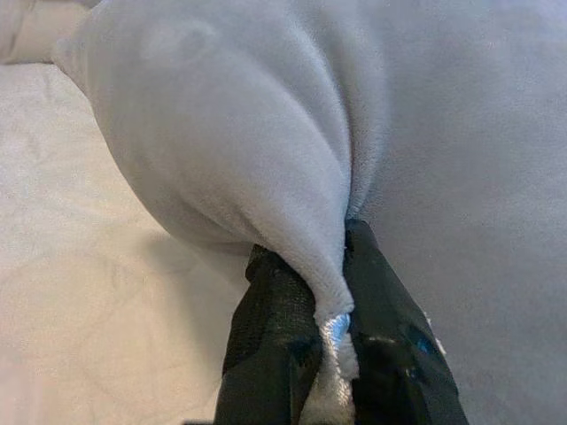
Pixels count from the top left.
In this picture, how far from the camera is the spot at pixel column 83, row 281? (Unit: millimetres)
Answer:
346
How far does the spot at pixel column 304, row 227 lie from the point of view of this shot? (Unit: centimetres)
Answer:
6.5
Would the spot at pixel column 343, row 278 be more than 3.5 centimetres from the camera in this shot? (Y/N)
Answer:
Y
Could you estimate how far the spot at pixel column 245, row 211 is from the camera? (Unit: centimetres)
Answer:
7.0
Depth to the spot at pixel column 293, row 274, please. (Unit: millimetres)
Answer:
65
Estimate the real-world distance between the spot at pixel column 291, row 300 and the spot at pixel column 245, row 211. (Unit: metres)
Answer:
0.019
